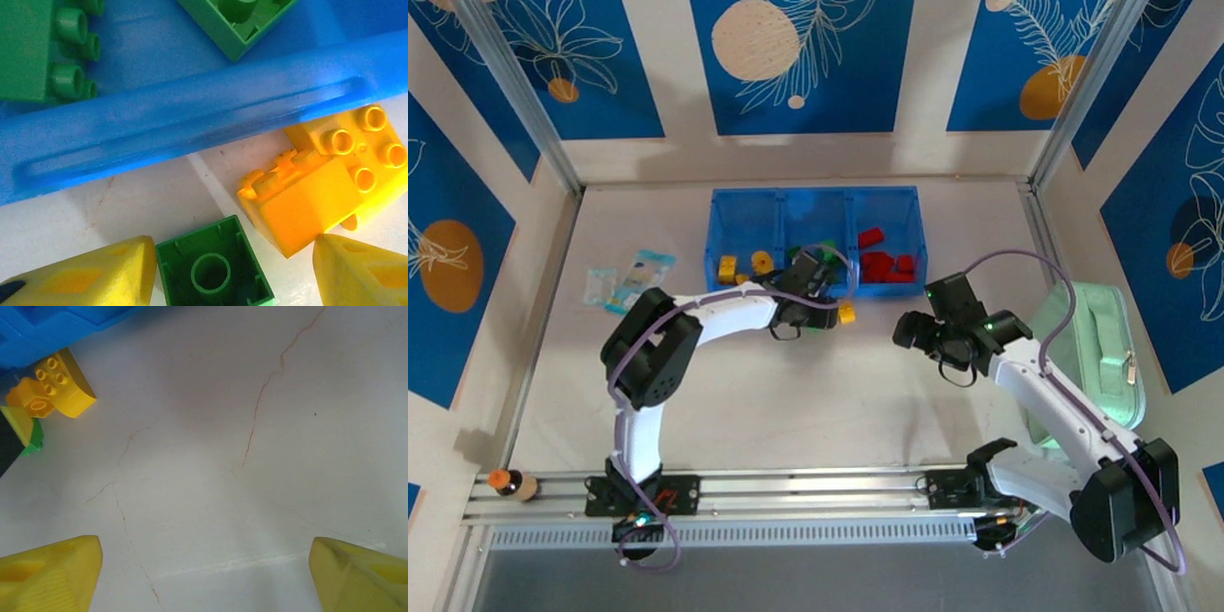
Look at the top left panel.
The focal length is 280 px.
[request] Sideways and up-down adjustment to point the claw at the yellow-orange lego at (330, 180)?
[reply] right: 3.3 centimeters, up: 1.9 centimeters
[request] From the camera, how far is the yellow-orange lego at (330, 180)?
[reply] 9.7 centimeters
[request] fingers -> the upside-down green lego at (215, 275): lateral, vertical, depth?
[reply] left: 0.6 centimeters, down: 1.0 centimeters, back: 0.2 centimeters
